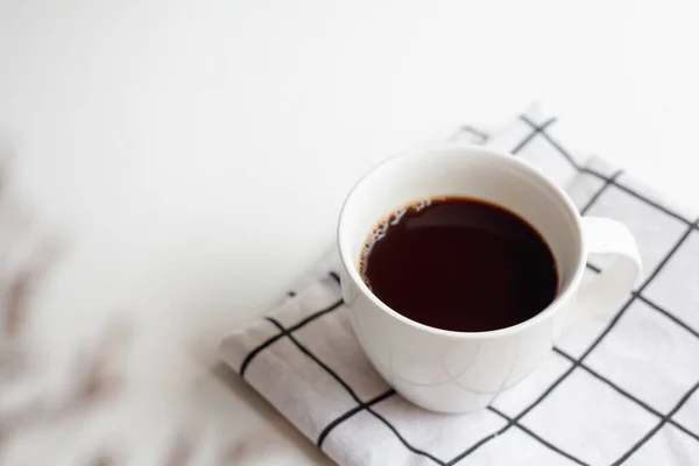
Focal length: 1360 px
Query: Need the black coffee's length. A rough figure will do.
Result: 7 centimetres
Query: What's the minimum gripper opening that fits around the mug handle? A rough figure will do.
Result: 2 centimetres
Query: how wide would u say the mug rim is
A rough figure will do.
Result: 9 centimetres
